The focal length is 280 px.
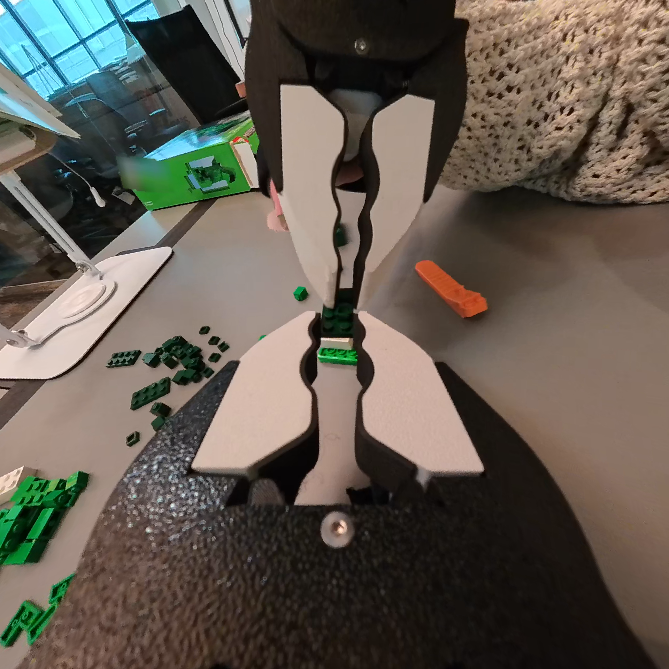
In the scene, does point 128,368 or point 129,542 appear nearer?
point 129,542

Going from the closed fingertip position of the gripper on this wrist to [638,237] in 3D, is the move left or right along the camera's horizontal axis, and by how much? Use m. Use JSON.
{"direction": "right", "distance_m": 0.214}

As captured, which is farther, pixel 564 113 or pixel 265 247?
pixel 265 247

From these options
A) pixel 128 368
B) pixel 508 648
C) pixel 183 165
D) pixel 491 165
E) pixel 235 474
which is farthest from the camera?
pixel 183 165

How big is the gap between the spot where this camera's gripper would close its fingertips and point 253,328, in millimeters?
130

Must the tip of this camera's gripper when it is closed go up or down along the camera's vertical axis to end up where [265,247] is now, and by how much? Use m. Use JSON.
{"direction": "up", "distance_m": 0.097}

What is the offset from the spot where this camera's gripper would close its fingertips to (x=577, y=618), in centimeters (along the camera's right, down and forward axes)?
(3.5, 5.0, -10.4)

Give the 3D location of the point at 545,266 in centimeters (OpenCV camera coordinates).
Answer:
(15.3, -5.0, 20.4)

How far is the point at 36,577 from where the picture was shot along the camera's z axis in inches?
6.38

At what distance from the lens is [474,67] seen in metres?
0.182

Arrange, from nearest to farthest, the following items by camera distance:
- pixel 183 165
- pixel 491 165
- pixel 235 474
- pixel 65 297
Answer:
pixel 235 474 → pixel 491 165 → pixel 65 297 → pixel 183 165

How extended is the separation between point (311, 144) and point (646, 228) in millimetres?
246

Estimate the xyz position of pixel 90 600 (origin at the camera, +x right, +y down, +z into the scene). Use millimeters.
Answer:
(-39, 42, 44)

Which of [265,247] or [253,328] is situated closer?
[253,328]

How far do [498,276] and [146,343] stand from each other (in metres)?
0.325

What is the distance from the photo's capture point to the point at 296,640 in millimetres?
38

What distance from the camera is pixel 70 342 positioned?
317mm

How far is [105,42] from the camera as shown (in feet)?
12.105

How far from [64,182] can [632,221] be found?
3414 mm

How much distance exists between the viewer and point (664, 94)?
164 millimetres

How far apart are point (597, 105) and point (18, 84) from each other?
58.2 centimetres

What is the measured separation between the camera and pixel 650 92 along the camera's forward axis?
6.60 inches

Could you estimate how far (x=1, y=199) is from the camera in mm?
2284

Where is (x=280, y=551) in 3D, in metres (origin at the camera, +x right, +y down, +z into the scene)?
(-0.009, 0.036, 0.047)

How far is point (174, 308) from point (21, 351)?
0.206 meters

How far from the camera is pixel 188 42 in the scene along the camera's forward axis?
3.907 feet

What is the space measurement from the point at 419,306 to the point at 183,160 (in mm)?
487
